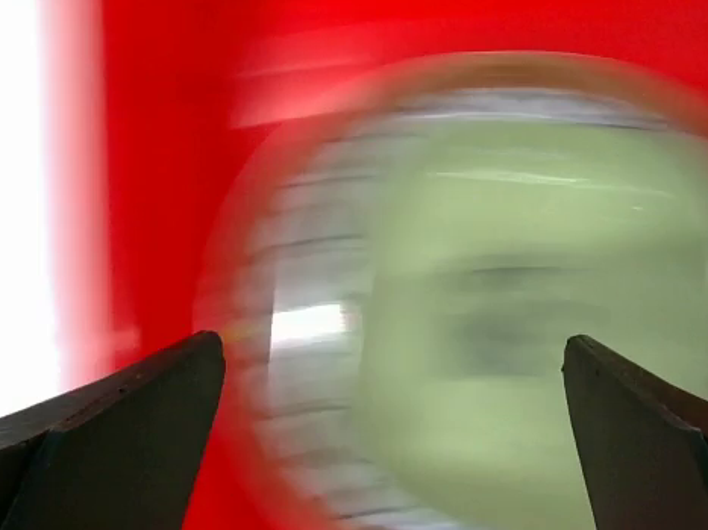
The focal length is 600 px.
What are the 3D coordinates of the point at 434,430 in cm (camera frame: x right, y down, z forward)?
(3.3, 6.8, 24.1)

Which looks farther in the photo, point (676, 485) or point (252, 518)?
point (252, 518)

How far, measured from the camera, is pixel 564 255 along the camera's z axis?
0.740 ft

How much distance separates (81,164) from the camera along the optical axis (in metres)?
0.298

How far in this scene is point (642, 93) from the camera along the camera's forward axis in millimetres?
228

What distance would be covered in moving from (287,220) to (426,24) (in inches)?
4.05

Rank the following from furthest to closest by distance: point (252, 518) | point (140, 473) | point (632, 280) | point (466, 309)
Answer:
point (252, 518) > point (466, 309) > point (632, 280) > point (140, 473)

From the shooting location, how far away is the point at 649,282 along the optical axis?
0.217 m

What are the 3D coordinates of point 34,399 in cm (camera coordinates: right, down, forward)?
(-15.6, 6.6, 30.5)

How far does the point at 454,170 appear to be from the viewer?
0.791ft

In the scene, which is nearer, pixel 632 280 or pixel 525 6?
pixel 632 280

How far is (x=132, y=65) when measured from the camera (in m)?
0.248

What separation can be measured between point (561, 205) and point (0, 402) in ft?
0.932

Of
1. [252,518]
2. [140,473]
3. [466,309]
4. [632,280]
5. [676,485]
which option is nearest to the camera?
[676,485]

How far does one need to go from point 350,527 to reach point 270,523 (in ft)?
0.121

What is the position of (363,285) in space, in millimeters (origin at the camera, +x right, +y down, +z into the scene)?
(4, 9, 251)

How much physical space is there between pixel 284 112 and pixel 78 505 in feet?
0.669

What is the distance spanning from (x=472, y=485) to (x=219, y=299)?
13.4 cm

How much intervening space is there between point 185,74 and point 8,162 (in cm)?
10.5

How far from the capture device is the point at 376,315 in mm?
250

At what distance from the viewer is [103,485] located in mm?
98

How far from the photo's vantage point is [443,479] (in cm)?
23.8

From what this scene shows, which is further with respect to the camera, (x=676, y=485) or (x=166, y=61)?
(x=166, y=61)
